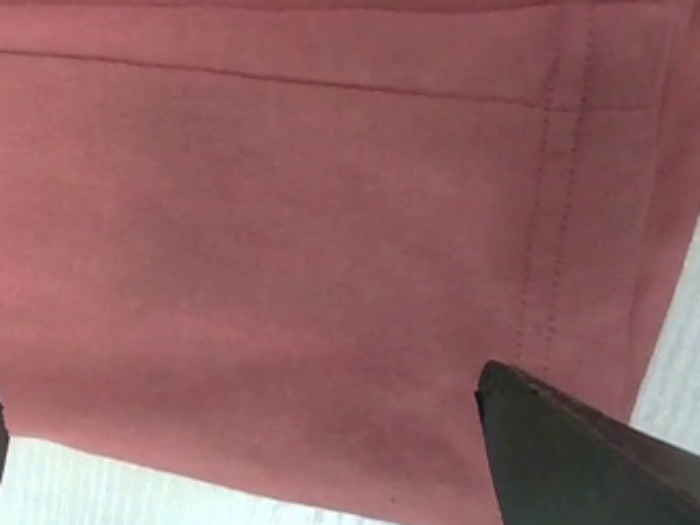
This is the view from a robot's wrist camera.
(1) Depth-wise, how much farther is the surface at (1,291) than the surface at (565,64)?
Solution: About 1.5 in.
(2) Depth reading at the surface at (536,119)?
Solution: About 6.6 in.
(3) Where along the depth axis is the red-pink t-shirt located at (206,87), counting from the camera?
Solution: About 7.0 in.
